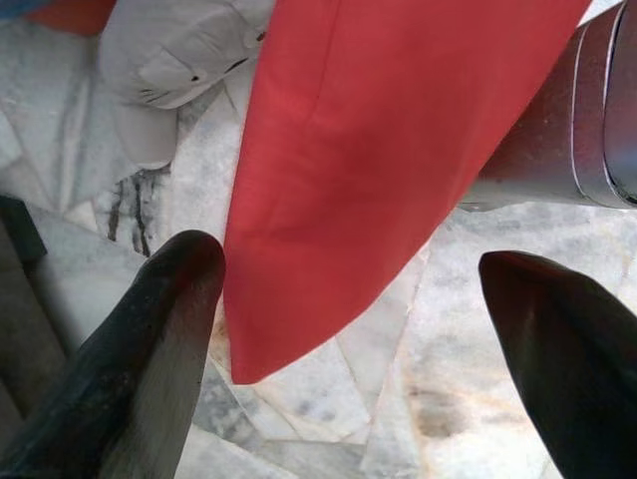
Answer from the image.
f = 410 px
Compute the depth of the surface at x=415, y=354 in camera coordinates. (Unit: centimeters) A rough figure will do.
71
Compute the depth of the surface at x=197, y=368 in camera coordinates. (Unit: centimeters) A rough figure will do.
9
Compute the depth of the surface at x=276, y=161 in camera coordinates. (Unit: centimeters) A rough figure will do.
10
